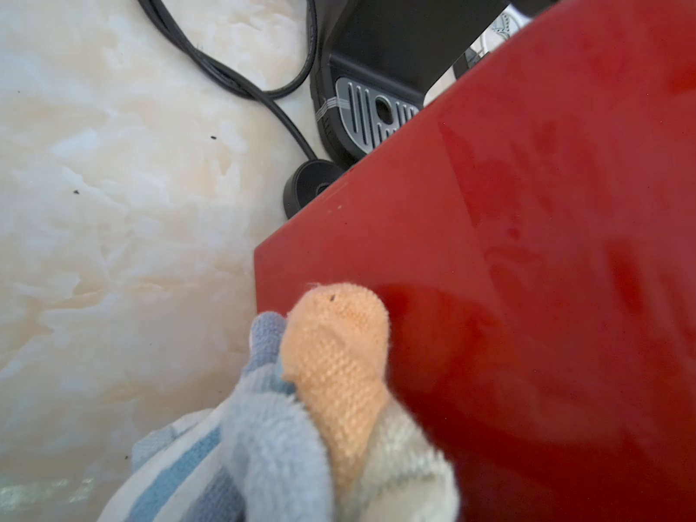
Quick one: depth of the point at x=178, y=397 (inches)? 6in, roughly.
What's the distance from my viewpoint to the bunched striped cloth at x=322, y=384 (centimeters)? Roughly 6cm.
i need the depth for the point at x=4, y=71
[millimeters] Approximately 140mm.
